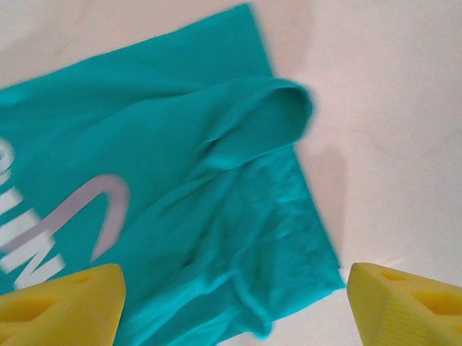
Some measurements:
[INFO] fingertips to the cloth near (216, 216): 11 centimetres
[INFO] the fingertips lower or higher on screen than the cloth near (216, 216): lower
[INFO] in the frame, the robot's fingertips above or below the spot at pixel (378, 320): above
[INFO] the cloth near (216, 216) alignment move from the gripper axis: left by 1 centimetre / down by 4 centimetres
